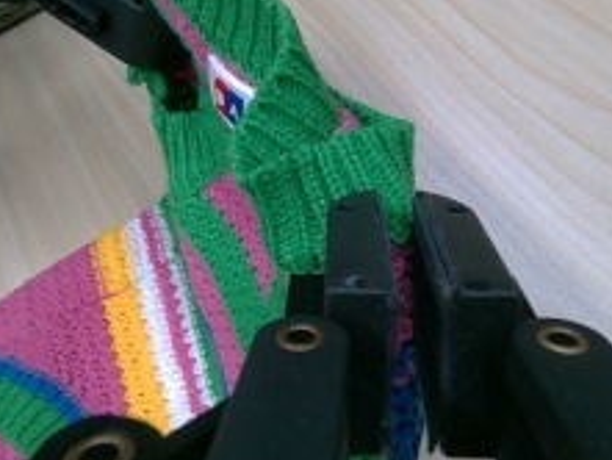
### What is the depth value of the spot at pixel 142,228 (centimeters)?
23.9 centimetres

### Compare the spot at pixel 114,92 with the spot at pixel 563,220: which one is closer to the camera?
the spot at pixel 563,220

### What's the camera depth reading for the spot at pixel 253,123 (centimeters)?
12.4 centimetres

### What's the z-distance of the spot at pixel 522,90 from the camera (centimeters)?
24.2 centimetres

### how far between the spot at pixel 294,103 and the spot at pixel 563,220
Report lengths in centimeters.
13.1 centimetres

### Estimate the distance that separates the spot at pixel 114,92 and the spot at pixel 253,123. Report lengths in centimeters.
19.6 centimetres

### how far the spot at pixel 142,134 from the spot at pixel 522,90
Report lengths in centimeters.
16.8 centimetres

